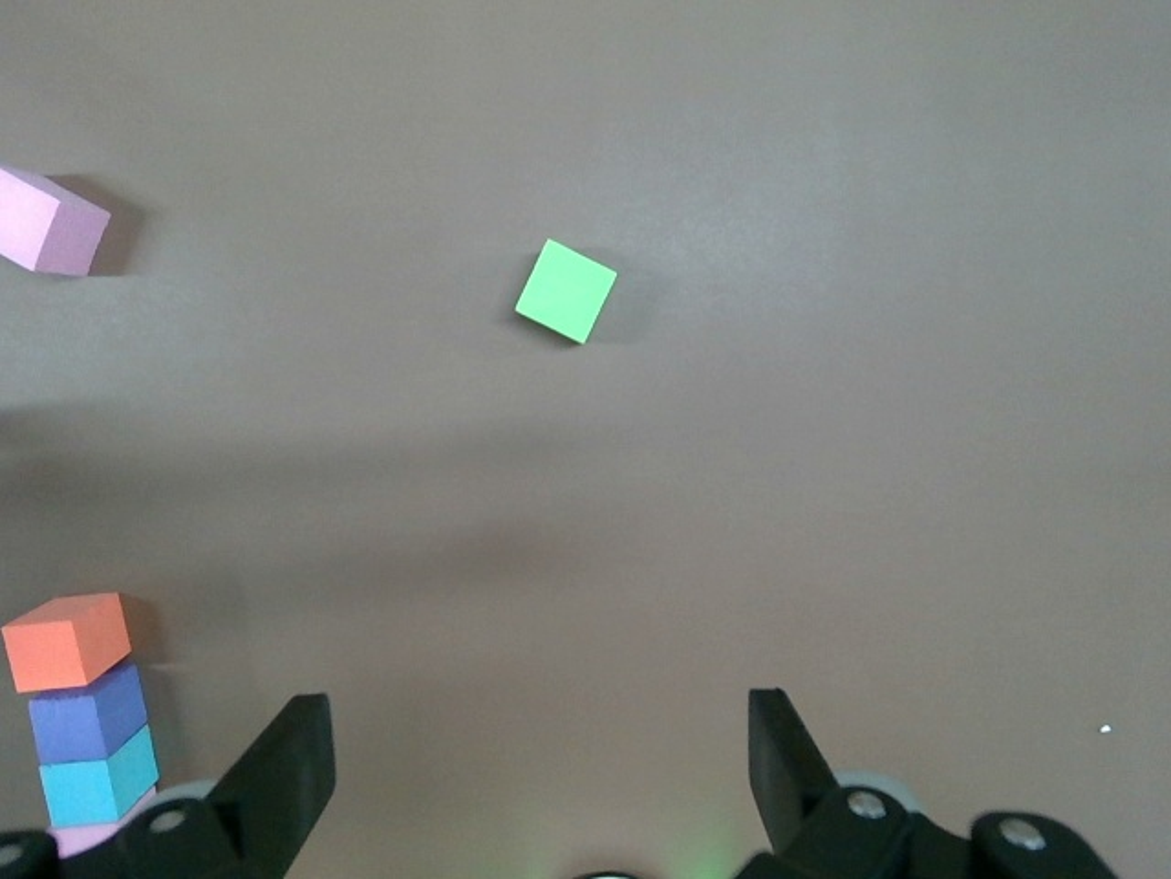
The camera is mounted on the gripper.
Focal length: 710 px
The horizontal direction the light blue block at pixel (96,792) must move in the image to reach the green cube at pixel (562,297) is right.
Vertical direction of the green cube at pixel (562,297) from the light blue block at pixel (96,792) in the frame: up
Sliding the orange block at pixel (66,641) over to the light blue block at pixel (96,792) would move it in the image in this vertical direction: down.
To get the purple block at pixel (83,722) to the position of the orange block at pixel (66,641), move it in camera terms 1 mm left, 73 mm up and 17 mm back.
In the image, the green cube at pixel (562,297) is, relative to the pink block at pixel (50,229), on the right.
